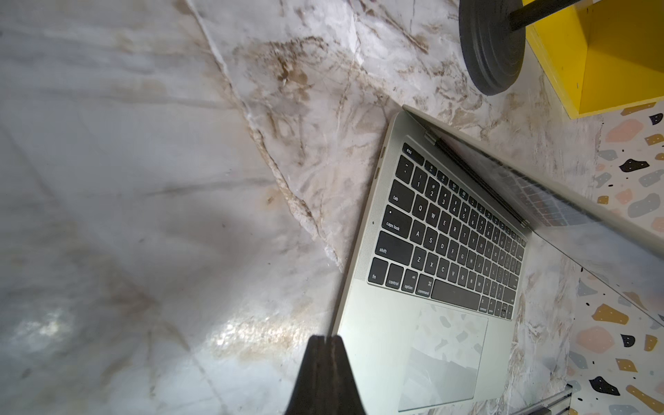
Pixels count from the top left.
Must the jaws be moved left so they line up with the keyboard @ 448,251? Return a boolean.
False
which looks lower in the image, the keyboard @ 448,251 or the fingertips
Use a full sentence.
The fingertips are lower in the image.
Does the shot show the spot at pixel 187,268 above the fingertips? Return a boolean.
True.
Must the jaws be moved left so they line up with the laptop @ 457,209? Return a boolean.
False
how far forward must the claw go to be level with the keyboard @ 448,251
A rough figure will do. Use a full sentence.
Only counting the approach direction, the keyboard @ 448,251 is forward of the fingertip plane by 0.12 m.
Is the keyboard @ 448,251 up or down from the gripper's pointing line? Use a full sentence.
To aim directly at the keyboard @ 448,251, the end effector must shift, in its own frame, down.
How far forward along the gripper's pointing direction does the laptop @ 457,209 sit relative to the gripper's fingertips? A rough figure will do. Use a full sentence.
In the gripper's forward direction, the gap from the tips to the laptop @ 457,209 measures 0.14 m.
